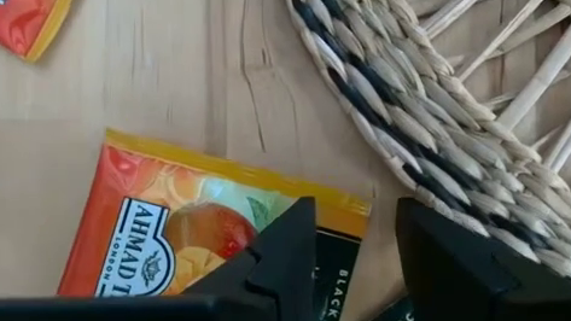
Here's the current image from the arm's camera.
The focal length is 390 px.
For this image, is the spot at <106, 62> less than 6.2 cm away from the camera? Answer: no
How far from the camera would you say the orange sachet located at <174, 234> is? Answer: 9.6 cm
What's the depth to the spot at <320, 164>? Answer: 9.0 cm
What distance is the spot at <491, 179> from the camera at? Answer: 8.2 cm
